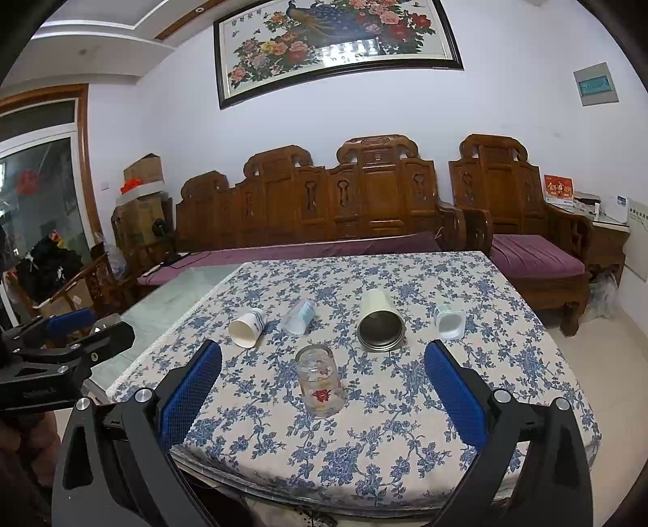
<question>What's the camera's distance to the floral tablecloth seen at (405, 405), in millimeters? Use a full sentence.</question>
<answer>The floral tablecloth seen at (405, 405) appears at a camera distance of 329 mm.</answer>
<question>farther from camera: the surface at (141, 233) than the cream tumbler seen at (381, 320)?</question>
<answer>Yep.</answer>
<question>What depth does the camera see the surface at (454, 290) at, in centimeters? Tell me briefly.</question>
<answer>The depth of the surface at (454, 290) is 60.8 cm.</answer>
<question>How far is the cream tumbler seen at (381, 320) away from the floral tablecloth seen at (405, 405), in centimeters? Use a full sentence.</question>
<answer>The floral tablecloth seen at (405, 405) lies at a distance from the cream tumbler seen at (381, 320) of about 18.0 cm.</answer>
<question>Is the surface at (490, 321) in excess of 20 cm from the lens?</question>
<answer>Yep.</answer>
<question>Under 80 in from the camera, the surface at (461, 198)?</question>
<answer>Yep.</answer>
